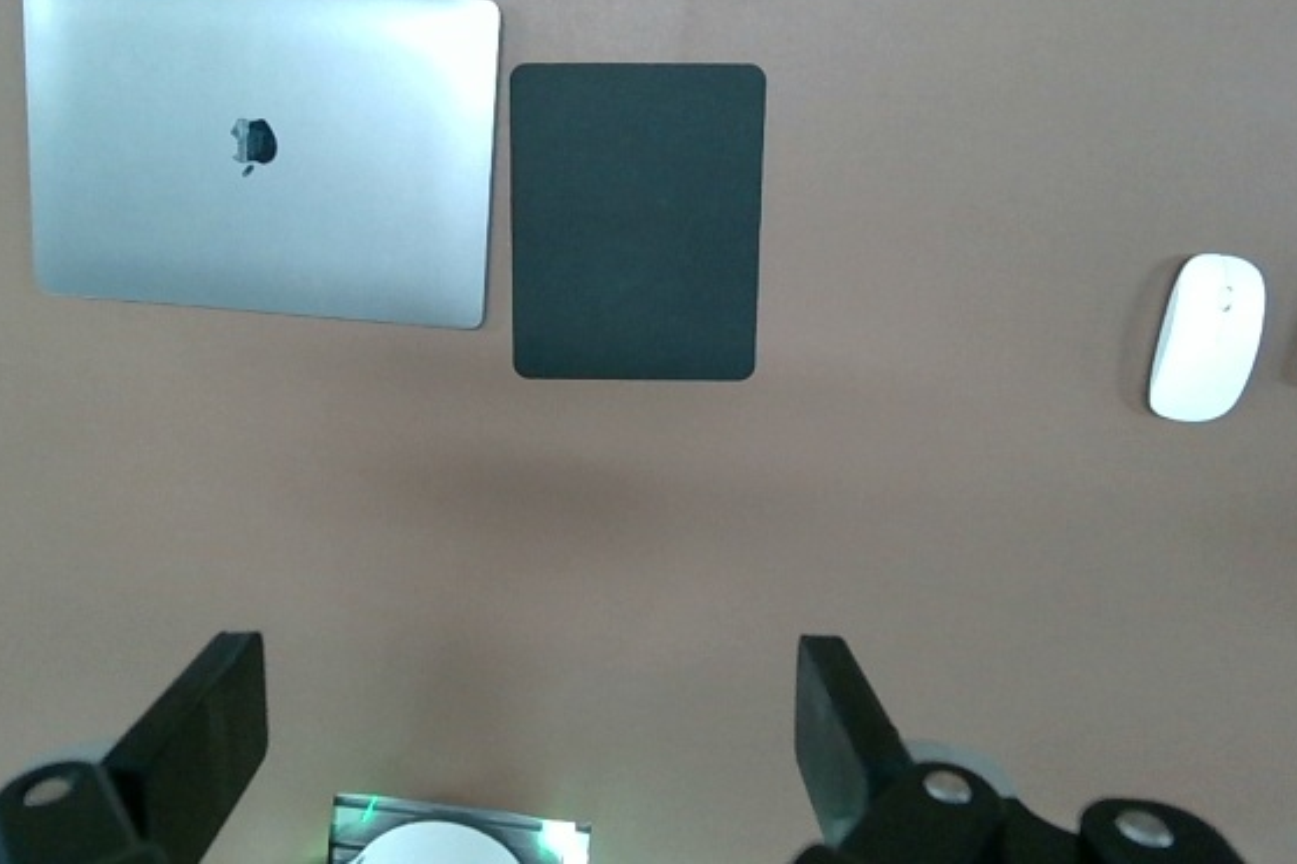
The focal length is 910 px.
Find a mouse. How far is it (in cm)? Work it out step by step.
Pixel: (1216, 306)
Edges: (1189, 419), (1230, 256)
Size in pixels = √((1230 − 1189)² + (419 − 256)²) = 168 px
Real size ≈ 11.0 cm
Depth = focal length × real size / size in pixels = 910 × 11.0 / 168 = 59.6 cm
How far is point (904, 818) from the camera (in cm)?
9.9
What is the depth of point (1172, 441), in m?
0.615
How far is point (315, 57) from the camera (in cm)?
56.8
